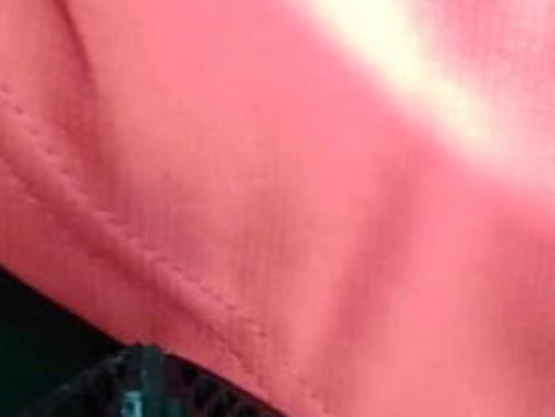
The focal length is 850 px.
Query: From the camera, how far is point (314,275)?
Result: 13.1 cm
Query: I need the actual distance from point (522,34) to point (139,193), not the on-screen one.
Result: 5.8 cm
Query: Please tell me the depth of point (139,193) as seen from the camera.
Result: 12.4 cm
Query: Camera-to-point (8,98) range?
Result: 12.0 cm
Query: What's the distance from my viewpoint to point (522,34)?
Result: 12.3 cm
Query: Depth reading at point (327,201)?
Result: 12.8 cm
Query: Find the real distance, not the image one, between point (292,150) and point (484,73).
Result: 2.9 cm
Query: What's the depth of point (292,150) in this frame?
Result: 12.5 cm
